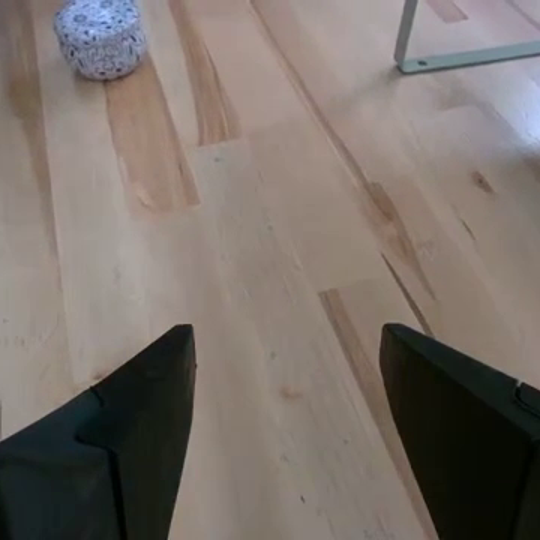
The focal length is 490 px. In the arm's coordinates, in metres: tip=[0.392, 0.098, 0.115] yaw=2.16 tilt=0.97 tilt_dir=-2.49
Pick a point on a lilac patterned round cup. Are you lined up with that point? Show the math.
Lilac patterned round cup: at (99, 32)
Going straight down, the gripper lands at: (299, 473)
Offset right in the picture ≈ -0.124 m
Offset up in the picture ≈ 0.275 m
Picture right, in the arm's axes = (cos(yaw), sin(yaw)) = (cos(2.16), sin(2.16)) = (-0.556, 0.831)
Picture up, in the arm's axes = (-sin(yaw), cos(yaw)) = (-0.831, -0.556)
Move = offset right × picture right + offset up × picture up = -0.124 × (-0.556, 0.831) + 0.275 × (-0.831, -0.556) = (-0.160, -0.256) m
Target = tip + move = (0.392, 0.098) + (-0.160, -0.256) = (0.232, -0.158) m
Distance to move = √((-0.160)² + (-0.256)²) = 0.302 m
Lined up (within 0.02 m)? 0.302 ≥ 0.02, so no
